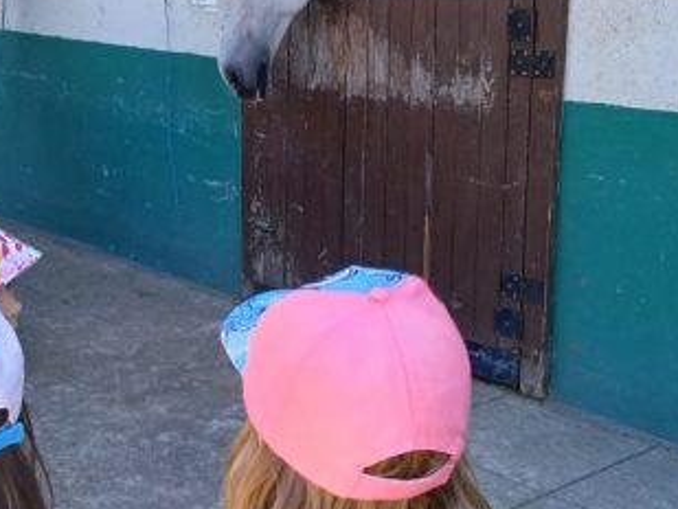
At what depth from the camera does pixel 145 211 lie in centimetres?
565

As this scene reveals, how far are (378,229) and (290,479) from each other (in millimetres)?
2996

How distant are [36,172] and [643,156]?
3423 millimetres

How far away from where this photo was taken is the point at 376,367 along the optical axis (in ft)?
4.88

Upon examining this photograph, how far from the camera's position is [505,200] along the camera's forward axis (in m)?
4.10

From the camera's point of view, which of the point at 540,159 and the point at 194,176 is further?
the point at 194,176

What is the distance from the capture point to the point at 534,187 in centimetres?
402

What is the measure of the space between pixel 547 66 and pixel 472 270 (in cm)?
73

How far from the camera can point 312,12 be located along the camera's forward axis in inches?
183

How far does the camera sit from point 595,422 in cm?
403

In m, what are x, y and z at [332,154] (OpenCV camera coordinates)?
(-0.02, -0.36, 4.69)

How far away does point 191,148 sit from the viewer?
5.35m

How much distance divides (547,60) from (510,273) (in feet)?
2.27

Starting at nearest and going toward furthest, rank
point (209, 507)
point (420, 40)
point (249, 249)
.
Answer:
point (209, 507) < point (420, 40) < point (249, 249)

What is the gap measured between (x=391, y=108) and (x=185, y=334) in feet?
3.92

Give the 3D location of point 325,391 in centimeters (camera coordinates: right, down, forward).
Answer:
(-2, 16, 149)

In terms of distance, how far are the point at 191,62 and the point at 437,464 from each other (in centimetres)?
390

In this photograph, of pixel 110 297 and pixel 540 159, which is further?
pixel 110 297

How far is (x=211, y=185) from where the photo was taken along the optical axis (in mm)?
5288

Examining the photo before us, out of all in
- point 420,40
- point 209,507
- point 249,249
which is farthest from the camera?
point 249,249

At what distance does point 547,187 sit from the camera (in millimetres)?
3982

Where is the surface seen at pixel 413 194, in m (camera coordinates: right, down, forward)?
(0.25, -0.21, 4.40)
